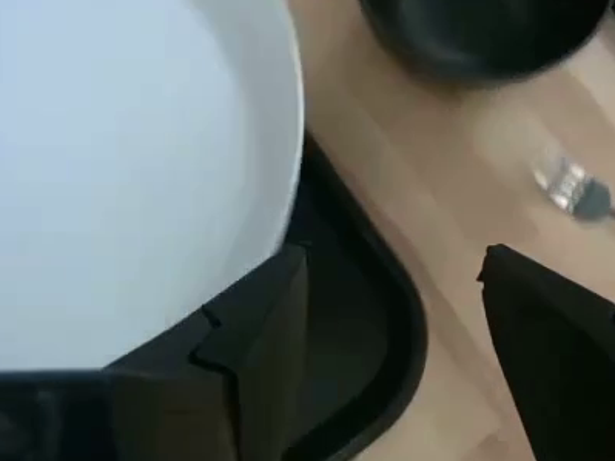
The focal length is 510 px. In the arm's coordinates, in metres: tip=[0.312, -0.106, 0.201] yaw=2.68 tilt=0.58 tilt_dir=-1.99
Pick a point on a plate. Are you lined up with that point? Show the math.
Plate: pixel (53, 127)
Spot straight below the gripper: (386, 291)
Gap right in the image ~ -0.146 m
Gap up in the image ~ 0.066 m
Image right, in the arm's axes = (cos(yaw), sin(yaw)) = (cos(2.68), sin(2.68)) = (-0.895, 0.445)
Image up, in the arm's axes = (-sin(yaw), cos(yaw)) = (-0.445, -0.895)
Move = gap right * image right + gap up * image up = -0.146 * (-0.895, 0.445) + 0.066 * (-0.445, -0.895) = (0.101, -0.124) m
Target = tip + move = (0.312, -0.106) + (0.101, -0.124) = (0.413, -0.230) m
Distance to move = sqrt(0.101**2 + (-0.124)**2) = 0.160 m
Lined up (within 0.02 m)? 0.160 >= 0.02, so no
